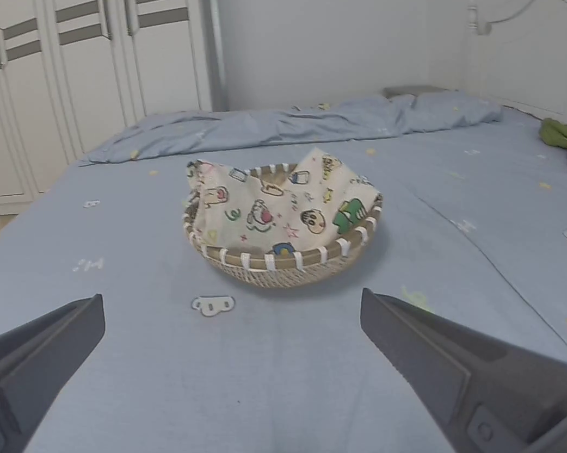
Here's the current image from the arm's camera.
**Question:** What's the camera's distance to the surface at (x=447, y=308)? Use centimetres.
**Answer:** 32.3 centimetres from the camera.

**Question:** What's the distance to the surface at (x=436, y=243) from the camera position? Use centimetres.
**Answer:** The depth is 42.4 centimetres.

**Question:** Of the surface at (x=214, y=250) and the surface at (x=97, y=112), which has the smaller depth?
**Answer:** Looks like the surface at (x=214, y=250).

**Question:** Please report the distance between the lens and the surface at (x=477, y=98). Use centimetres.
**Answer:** Roughly 105.5 centimetres from the viewpoint.

